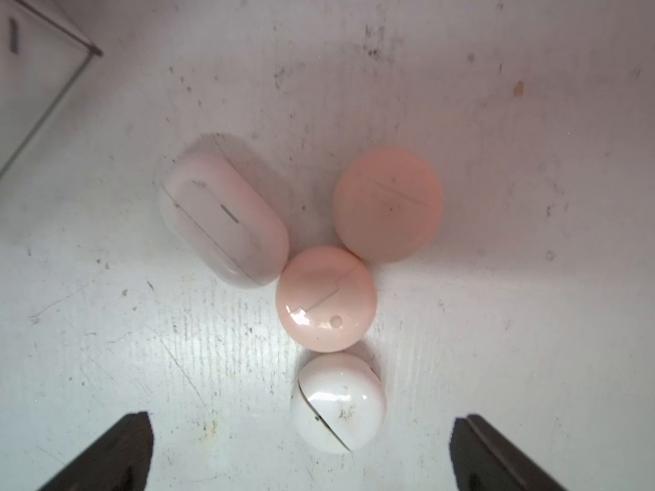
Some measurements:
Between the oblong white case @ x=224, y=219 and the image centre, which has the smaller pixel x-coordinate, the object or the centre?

The object.

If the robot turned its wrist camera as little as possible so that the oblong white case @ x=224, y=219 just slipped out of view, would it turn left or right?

Right.

